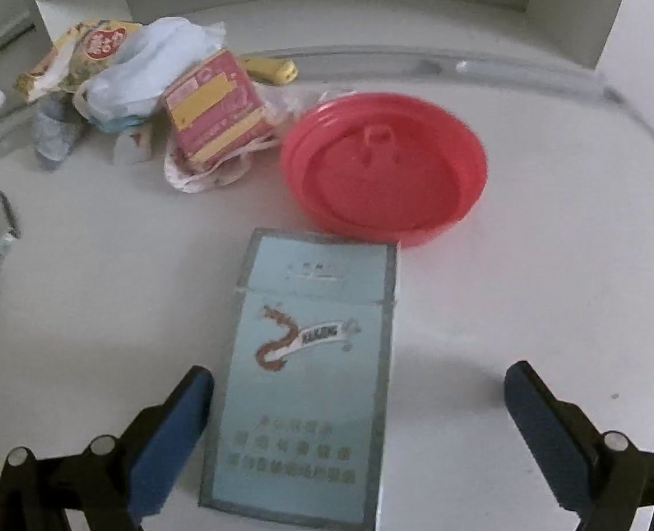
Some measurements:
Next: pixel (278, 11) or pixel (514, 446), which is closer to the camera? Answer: pixel (514, 446)
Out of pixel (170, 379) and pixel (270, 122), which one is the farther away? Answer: pixel (270, 122)
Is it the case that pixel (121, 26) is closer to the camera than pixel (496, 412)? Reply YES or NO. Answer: NO
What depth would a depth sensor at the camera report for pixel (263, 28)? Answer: 264 mm
